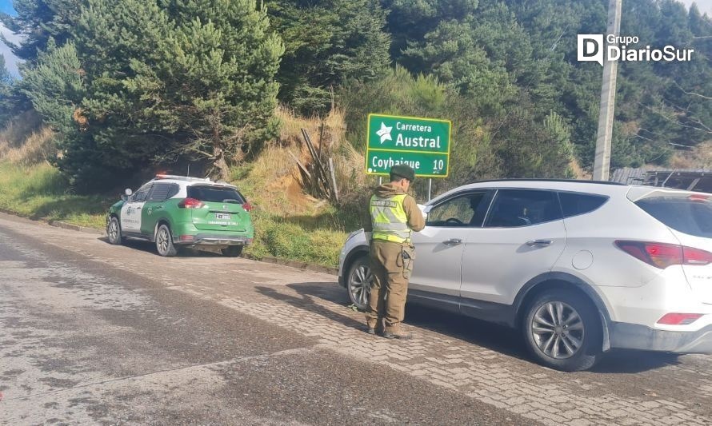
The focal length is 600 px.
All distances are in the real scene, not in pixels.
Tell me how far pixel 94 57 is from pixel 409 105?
39.9ft

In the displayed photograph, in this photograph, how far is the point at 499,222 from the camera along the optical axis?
650cm

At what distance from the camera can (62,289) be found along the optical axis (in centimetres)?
868

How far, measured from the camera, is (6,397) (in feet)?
14.4

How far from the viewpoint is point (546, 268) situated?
229 inches

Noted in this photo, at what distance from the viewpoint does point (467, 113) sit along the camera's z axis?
20.8m

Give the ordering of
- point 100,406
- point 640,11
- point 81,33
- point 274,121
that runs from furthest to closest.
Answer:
point 640,11 > point 81,33 > point 274,121 > point 100,406

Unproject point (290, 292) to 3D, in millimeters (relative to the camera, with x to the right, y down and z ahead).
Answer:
(-1014, 1232, 9391)

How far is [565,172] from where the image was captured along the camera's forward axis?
98.2ft

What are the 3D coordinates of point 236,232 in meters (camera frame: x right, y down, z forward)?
(-2.69, 0.45, 13.55)

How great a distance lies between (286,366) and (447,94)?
19.5 meters

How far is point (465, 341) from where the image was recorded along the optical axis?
6719 mm

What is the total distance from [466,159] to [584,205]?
12760 mm

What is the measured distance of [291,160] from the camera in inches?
810

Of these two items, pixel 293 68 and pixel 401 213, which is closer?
pixel 401 213

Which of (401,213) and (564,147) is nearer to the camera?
(401,213)

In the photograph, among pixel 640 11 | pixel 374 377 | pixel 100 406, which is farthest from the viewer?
pixel 640 11

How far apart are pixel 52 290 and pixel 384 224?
517 cm

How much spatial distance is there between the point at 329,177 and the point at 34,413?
1477 cm

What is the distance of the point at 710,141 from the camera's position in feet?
161

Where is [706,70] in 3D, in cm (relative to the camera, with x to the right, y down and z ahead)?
(2867, -1164, 4934)

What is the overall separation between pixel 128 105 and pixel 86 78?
5917mm

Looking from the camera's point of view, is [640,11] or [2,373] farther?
[640,11]
